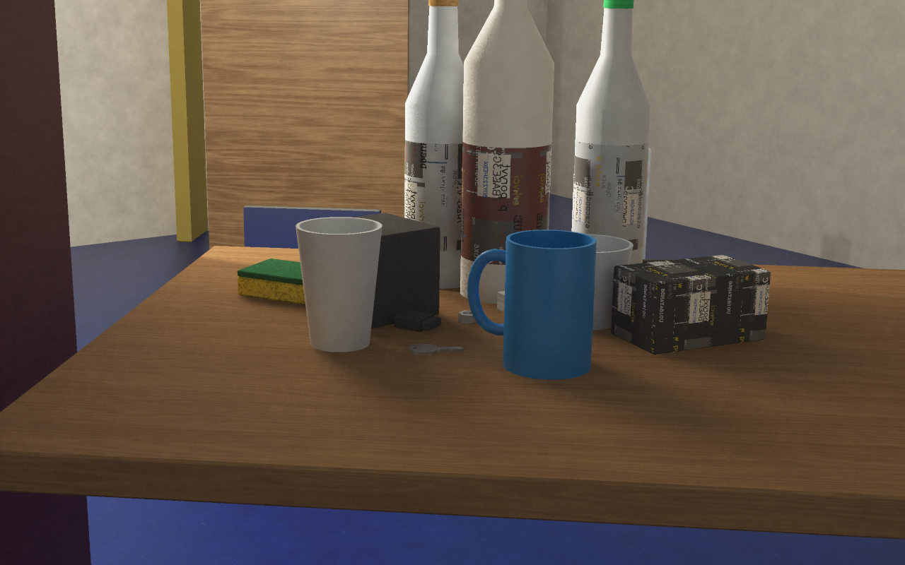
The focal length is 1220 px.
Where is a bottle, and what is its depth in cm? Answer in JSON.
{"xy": [613, 139], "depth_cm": 123.2}
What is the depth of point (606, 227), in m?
1.255
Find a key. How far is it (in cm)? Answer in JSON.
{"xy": [430, 349], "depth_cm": 105.1}
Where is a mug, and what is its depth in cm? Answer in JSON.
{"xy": [543, 302], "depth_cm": 97.2}
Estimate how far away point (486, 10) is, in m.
5.030
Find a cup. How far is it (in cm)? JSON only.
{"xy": [339, 280], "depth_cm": 102.6}
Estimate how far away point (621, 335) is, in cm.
109.8
